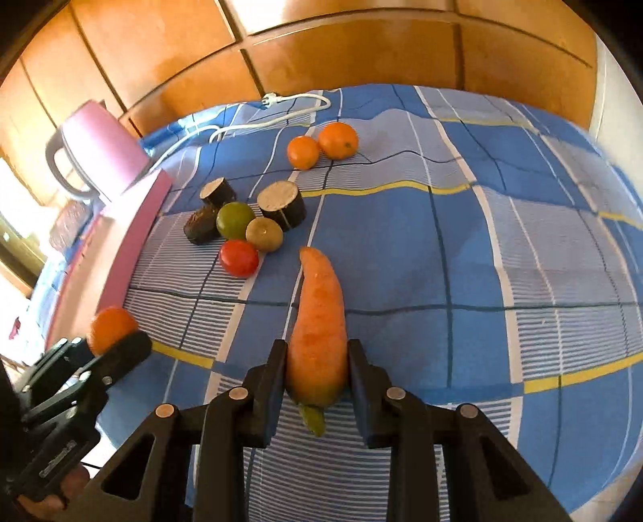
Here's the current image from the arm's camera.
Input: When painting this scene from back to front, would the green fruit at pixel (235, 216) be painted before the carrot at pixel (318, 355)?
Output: Yes.
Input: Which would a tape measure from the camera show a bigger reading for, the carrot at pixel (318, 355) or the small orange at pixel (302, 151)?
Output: The small orange.
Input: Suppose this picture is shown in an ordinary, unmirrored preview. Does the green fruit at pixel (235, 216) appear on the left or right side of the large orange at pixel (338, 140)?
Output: Left.
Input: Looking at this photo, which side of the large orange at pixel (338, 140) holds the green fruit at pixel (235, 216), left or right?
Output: Left.
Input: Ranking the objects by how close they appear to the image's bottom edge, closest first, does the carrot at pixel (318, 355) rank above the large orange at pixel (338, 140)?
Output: Yes.
